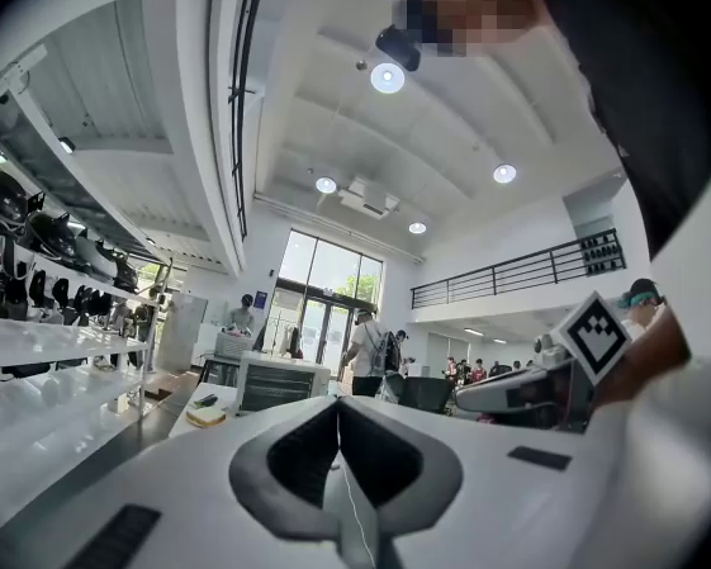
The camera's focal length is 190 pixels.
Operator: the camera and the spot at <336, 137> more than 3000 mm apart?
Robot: yes
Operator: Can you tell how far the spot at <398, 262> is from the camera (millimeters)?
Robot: Estimated at 7196 mm.
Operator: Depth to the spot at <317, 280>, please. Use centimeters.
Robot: Close to 586.3 cm.
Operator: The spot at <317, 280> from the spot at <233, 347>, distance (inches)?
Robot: It comes to 160.6 in.
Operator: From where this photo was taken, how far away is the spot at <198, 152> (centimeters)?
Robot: Looks like 118.1 cm.
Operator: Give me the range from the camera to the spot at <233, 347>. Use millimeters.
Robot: I'd say 1880 mm.
